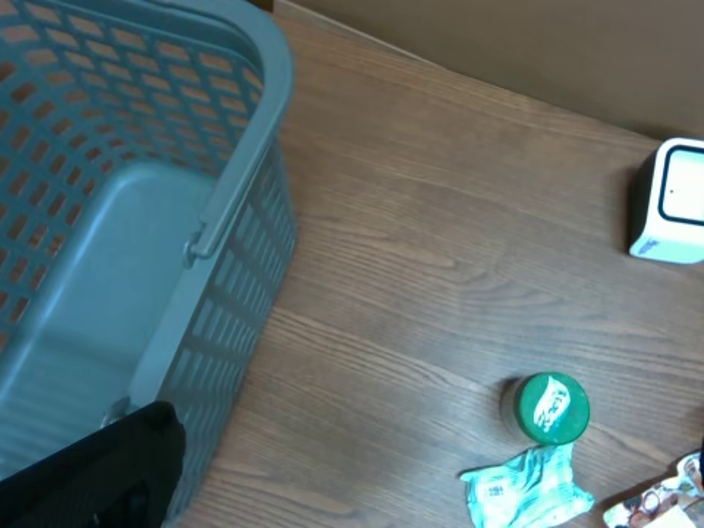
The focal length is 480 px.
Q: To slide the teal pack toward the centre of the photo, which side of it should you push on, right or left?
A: right
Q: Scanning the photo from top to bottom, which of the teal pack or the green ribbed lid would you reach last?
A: the teal pack
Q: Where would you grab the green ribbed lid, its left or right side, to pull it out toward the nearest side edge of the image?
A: right
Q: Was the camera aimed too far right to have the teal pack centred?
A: no
